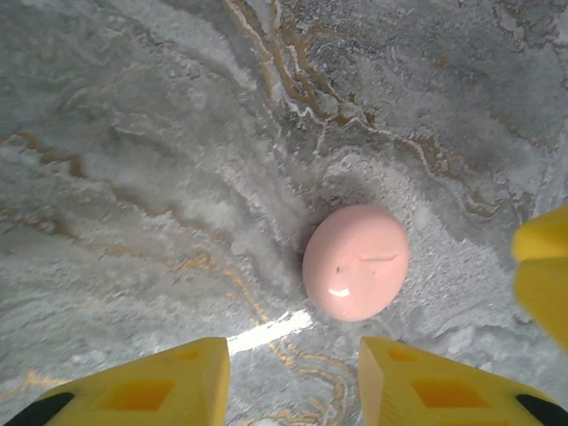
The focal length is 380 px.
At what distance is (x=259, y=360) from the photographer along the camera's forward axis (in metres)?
0.160

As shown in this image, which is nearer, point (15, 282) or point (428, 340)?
point (15, 282)

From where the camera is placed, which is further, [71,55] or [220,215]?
[220,215]

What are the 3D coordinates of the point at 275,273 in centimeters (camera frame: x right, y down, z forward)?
(-0.3, 2.5, 15.6)

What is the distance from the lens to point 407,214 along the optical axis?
18.6cm

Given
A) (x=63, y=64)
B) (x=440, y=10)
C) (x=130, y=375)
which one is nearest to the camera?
(x=130, y=375)

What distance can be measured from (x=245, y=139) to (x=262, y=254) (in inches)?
1.80

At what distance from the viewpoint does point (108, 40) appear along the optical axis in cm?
11.1

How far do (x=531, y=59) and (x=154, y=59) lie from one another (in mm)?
203

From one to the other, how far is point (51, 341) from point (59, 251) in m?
0.030

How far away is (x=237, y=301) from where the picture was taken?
150mm

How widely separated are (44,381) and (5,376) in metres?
0.011

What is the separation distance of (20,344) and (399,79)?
6.87 inches

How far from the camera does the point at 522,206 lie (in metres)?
0.233

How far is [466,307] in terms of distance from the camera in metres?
0.227

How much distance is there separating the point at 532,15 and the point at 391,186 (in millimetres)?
126

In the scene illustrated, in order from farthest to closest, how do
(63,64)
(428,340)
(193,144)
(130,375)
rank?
1. (428,340)
2. (193,144)
3. (63,64)
4. (130,375)

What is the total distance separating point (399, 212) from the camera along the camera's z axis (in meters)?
0.183

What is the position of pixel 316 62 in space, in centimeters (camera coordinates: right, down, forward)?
(1.2, -5.8, 14.5)

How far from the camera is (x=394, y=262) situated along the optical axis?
156 millimetres

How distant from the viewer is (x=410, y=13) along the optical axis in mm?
162

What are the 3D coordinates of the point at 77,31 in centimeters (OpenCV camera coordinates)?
(-5.9, -5.2, 10.6)

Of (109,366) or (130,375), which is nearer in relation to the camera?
(130,375)
